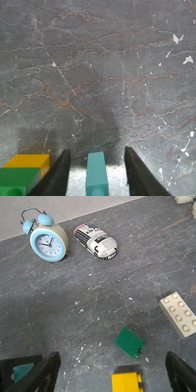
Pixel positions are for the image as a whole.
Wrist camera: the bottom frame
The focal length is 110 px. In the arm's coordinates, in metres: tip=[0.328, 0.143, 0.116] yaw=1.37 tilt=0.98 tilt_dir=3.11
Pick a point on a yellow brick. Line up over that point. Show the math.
Yellow brick: at (126, 381)
Where the gripper would land: (128, 357)
Error right in the picture ≈ -0.004 m
Error up in the picture ≈ -0.029 m
Picture right, in the arm's axes = (cos(yaw), sin(yaw)) = (cos(1.37), sin(1.37)) = (0.199, 0.980)
Picture up, in the arm's axes = (-sin(yaw), cos(yaw)) = (-0.980, 0.199)
Move = error right × picture right + error up × picture up = -0.004 × (0.199, 0.980) + (-0.029) × (-0.980, 0.199) = (0.028, -0.010) m
Goal = tip + move = (0.328, 0.143) + (0.028, -0.010) = (0.356, 0.133) m
Length of the move = √(0.028² + (-0.010)²) = 0.030 m
Already lined up (within 0.02 m)? 0.030 ≥ 0.02, so no
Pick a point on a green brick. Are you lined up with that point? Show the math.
Green brick: at (129, 344)
Where the gripper would land: (128, 357)
Error right in the picture ≈ 0.002 m
Error up in the picture ≈ 0.017 m
Picture right, in the arm's axes = (cos(yaw), sin(yaw)) = (cos(1.37), sin(1.37)) = (0.199, 0.980)
Picture up, in the arm's axes = (-sin(yaw), cos(yaw)) = (-0.980, 0.199)
Move = error right × picture right + error up × picture up = 0.002 × (0.199, 0.980) + 0.017 × (-0.980, 0.199) = (-0.016, 0.005) m
Goal = tip + move = (0.328, 0.143) + (-0.016, 0.005) = (0.312, 0.148) m
Length of the move = √((-0.016)² + 0.005²) = 0.017 m
Lined up (within 0.02 m)? 0.017 < 0.02, so yes
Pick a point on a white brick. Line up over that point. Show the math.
White brick: at (181, 315)
Where the gripper would land: (128, 357)
Error right in the picture ≈ 0.089 m
Error up in the picture ≈ 0.056 m
Picture right, in the arm's axes = (cos(yaw), sin(yaw)) = (cos(1.37), sin(1.37)) = (0.199, 0.980)
Picture up, in the arm's axes = (-sin(yaw), cos(yaw)) = (-0.980, 0.199)
Move = error right × picture right + error up × picture up = 0.089 × (0.199, 0.980) + 0.056 × (-0.980, 0.199) = (-0.037, 0.098) m
Goal = tip + move = (0.328, 0.143) + (-0.037, 0.098) = (0.291, 0.241) m
Length of the move = √((-0.037)² + 0.098²) = 0.105 m
Already lined up (within 0.02 m)? 0.105 ≥ 0.02, so no
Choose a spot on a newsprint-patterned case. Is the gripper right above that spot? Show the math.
Newsprint-patterned case: at (96, 240)
Where the gripper would land: (128, 357)
Error right in the picture ≈ -0.062 m
Error up in the picture ≈ 0.234 m
Picture right, in the arm's axes = (cos(yaw), sin(yaw)) = (cos(1.37), sin(1.37)) = (0.199, 0.980)
Picture up, in the arm's axes = (-sin(yaw), cos(yaw)) = (-0.980, 0.199)
Move = error right × picture right + error up × picture up = -0.062 × (0.199, 0.980) + 0.234 × (-0.980, 0.199) = (-0.242, -0.014) m
Goal = tip + move = (0.328, 0.143) + (-0.242, -0.014) = (0.086, 0.129) m
Length of the move = √((-0.242)² + (-0.014)²) = 0.242 m
Lined up (within 0.02 m)? 0.242 ≥ 0.02, so no
